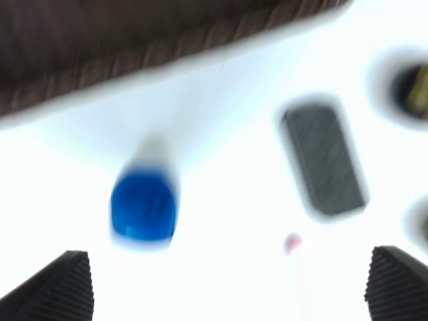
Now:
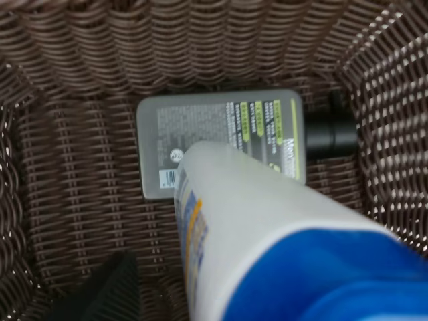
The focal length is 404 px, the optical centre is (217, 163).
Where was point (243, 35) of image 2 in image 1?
out of view
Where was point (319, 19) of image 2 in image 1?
out of view
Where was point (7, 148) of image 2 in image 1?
out of view
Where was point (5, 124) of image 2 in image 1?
out of view
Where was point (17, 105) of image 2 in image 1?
out of view
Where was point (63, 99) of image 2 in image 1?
out of view
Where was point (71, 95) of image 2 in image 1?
out of view
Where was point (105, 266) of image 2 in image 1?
on the gripper
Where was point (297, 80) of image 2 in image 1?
out of view
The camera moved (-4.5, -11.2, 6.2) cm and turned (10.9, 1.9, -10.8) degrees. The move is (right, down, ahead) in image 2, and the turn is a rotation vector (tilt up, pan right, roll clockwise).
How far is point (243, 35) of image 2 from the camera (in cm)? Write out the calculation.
Match in image 1: out of view, so can't triangulate
Depth: about 24.6 cm
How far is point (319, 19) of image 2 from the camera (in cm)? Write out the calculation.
Match in image 1: out of view, so can't triangulate
Depth: about 24.3 cm
